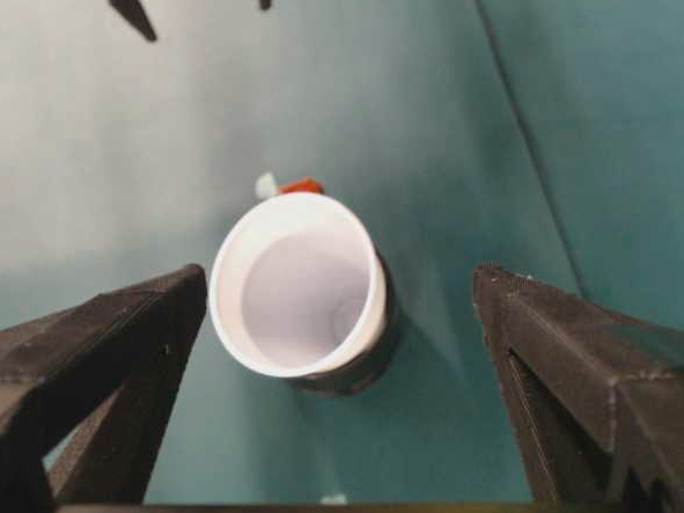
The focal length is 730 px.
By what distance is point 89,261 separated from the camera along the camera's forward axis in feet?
1.413

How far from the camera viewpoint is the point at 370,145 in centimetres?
43.1

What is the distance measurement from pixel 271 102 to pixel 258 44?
0.149 feet

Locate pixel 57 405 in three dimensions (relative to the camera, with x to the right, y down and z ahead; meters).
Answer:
(-0.027, 0.014, 0.069)

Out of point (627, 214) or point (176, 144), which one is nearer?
point (627, 214)

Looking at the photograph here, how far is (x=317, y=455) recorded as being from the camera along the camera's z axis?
0.369 meters

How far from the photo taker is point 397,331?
0.385m

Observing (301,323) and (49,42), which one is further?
(49,42)

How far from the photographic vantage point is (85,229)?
439mm

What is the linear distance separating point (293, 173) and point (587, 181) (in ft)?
0.554

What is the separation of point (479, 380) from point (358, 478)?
80 mm

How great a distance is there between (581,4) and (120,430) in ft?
1.421

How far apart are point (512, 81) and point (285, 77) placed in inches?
5.49

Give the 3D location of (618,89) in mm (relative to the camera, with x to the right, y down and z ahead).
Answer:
(163, -99, 422)

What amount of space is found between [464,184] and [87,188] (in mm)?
229

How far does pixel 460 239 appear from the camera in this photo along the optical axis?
40.1 cm

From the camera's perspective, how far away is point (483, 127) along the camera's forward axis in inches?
16.72

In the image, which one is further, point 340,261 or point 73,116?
point 73,116

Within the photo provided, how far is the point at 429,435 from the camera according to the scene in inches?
14.36

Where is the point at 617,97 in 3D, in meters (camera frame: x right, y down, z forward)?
(0.161, -0.093, 0.420)

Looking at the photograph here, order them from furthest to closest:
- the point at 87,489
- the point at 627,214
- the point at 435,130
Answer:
the point at 435,130, the point at 627,214, the point at 87,489

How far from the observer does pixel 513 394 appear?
0.350 ft

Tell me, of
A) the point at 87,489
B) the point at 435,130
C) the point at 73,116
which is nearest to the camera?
the point at 87,489
